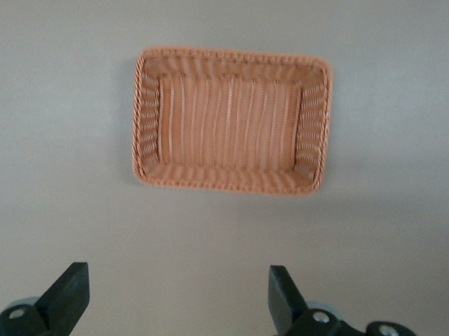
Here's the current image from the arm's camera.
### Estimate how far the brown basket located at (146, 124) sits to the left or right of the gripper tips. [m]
0.086 metres left

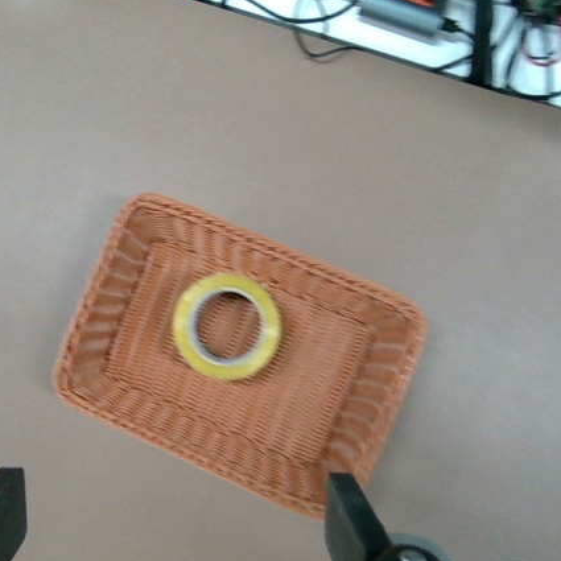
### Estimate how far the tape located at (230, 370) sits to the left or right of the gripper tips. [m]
0.033 metres right

